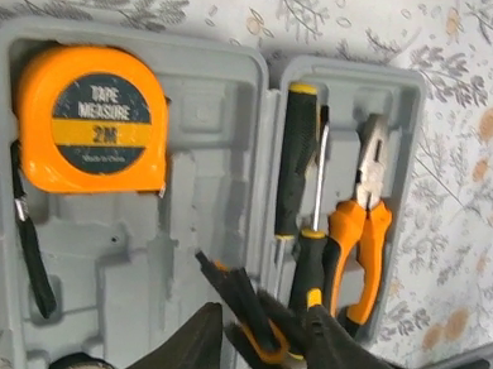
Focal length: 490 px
| the grey case at x=207, y=119 distance (gripper tips) | 13.3 cm |
| jaw tip to the orange tape measure at x=91, y=118 distance | 10.7 cm |
